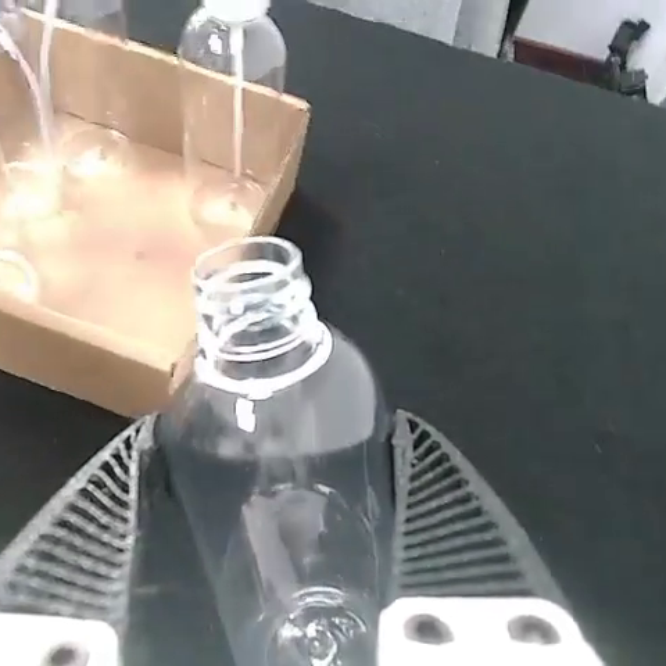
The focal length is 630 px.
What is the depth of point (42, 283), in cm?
26.8
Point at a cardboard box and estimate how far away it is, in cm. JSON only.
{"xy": [113, 336], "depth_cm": 20.1}
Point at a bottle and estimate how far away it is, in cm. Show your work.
Position in the image: (274, 433)
Opposite edges: (166, 456), (389, 448)
Apparent size = √((389 − 166)² + (456 − 448)²) = 223 px
True size ≈ 4.3 cm
Depth = focal length × true size / apparent size = 630 × 4.3 / 223 = 12.1 cm
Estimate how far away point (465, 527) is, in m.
0.092
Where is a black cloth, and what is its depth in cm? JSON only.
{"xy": [511, 228], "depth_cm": 30.3}
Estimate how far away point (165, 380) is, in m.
0.202
